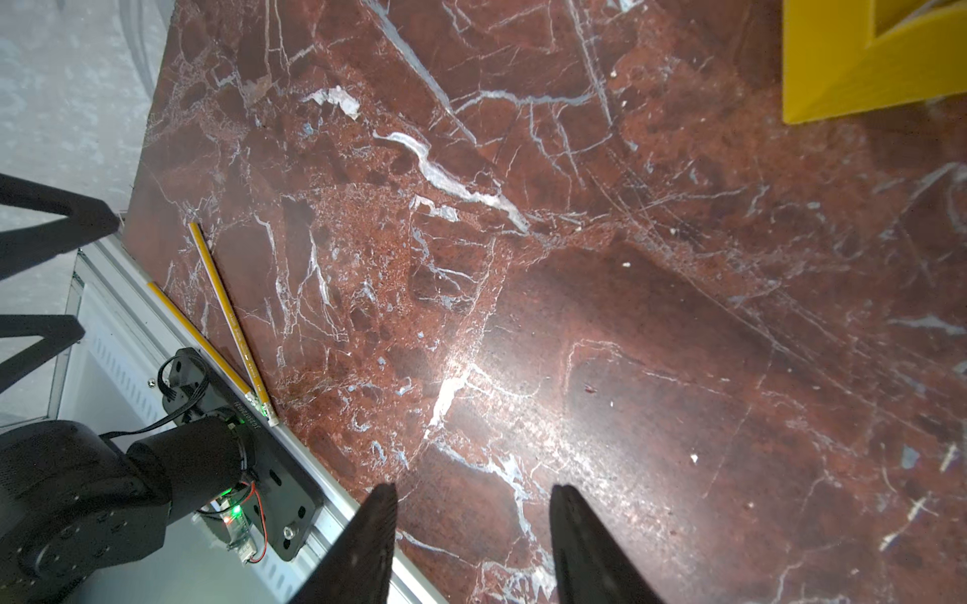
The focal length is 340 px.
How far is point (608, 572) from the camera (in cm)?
6.3
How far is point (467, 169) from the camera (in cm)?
21.0
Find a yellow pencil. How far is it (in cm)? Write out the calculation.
Pixel: (196, 229)
Edge pixels: (191, 222), (274, 424)
Apparent size = sqrt((274 - 191)^2 + (424 - 222)^2) = 218 px
Physical size ≈ 18.7 cm
Depth = focal length * physical size / apparent size = 340 * 18.7 / 218 = 29.2 cm
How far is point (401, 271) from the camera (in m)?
0.23
